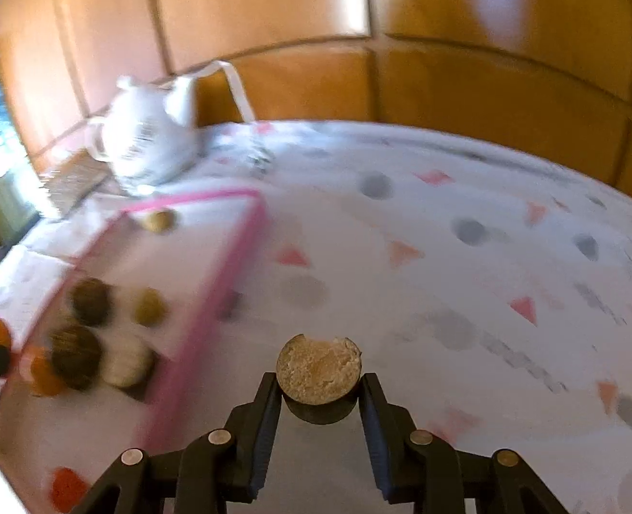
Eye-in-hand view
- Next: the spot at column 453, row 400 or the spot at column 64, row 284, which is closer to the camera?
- the spot at column 453, row 400
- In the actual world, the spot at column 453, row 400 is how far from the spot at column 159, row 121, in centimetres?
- 46.5 cm
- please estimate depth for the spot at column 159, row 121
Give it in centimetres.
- 35.4 cm
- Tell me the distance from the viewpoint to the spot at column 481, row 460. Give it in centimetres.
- 6.1 cm
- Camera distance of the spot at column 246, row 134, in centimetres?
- 43.7 cm
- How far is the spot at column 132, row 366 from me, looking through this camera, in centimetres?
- 13.0 cm
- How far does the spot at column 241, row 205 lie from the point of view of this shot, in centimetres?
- 26.2 cm
